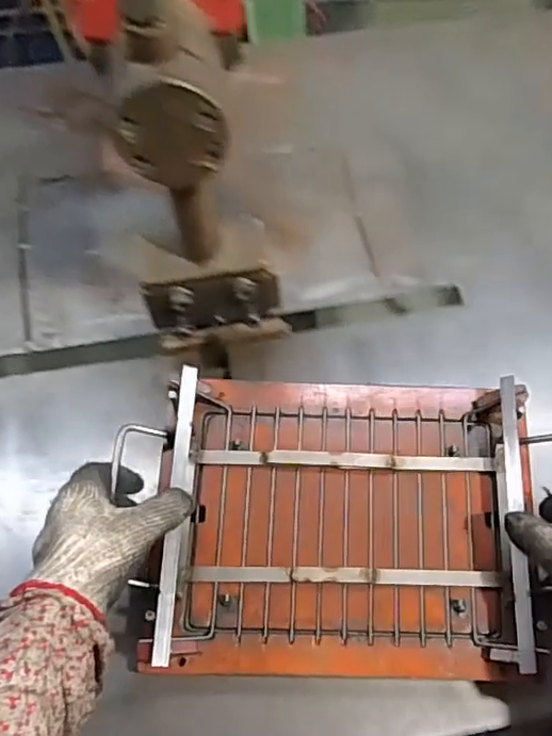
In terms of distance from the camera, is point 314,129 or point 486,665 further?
point 314,129

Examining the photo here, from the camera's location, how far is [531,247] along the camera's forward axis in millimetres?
641

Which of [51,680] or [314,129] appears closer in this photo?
[51,680]

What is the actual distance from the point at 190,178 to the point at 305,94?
0.408 m

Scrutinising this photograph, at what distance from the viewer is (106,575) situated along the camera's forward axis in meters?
0.407

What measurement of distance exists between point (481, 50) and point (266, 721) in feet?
2.536

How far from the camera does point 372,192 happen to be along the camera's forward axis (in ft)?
2.403

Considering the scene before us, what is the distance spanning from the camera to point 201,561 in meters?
0.492

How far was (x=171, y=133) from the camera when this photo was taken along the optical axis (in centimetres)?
43.3

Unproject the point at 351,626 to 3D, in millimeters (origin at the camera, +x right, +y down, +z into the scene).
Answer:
(58, 200, 457)

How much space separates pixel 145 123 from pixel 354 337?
0.924ft

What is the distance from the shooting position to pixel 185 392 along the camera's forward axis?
538 millimetres

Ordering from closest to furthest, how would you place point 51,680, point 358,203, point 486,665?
point 51,680 < point 486,665 < point 358,203

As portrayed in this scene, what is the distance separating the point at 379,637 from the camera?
452 millimetres

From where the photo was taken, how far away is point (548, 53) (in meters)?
0.808

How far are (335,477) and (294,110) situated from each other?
455 mm

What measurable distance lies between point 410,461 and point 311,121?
0.432m

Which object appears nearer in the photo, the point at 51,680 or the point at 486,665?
the point at 51,680

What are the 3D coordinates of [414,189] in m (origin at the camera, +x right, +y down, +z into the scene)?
(0.151, -0.176, 0.722)

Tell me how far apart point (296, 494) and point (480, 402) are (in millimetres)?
178

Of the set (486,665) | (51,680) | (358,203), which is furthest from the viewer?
(358,203)

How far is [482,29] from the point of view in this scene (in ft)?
2.817

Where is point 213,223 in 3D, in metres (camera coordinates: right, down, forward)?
(-0.042, -0.099, 0.525)
